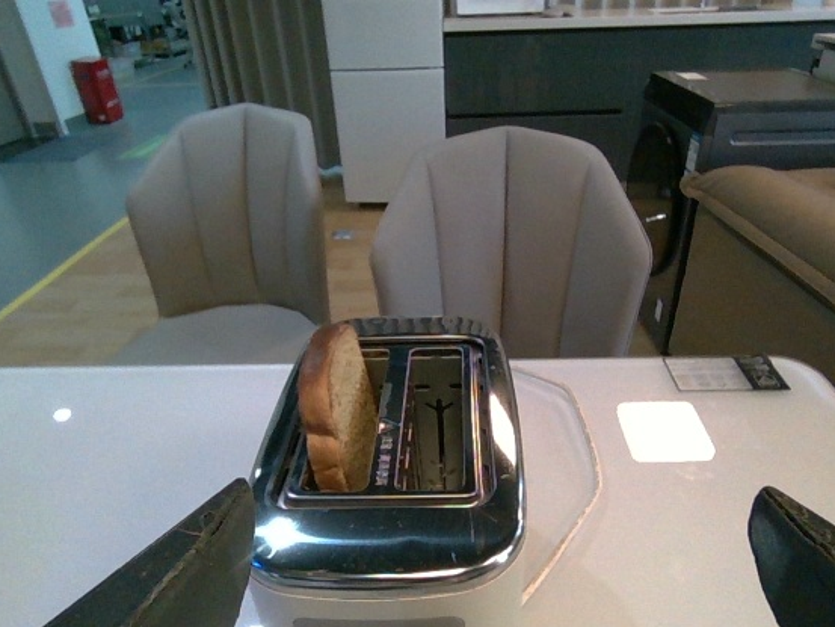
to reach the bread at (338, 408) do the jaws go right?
No
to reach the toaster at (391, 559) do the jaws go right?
No
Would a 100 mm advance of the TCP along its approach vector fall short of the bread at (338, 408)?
Yes
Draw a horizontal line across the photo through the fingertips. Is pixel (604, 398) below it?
No
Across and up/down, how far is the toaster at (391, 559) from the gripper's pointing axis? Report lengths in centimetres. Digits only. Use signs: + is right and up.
-3.6, -14.7
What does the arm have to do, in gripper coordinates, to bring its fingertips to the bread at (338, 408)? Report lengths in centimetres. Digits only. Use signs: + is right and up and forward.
-7.4, -12.4, 21.4
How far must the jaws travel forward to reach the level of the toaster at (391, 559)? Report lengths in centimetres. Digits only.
12.2
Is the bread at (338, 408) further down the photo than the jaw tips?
No
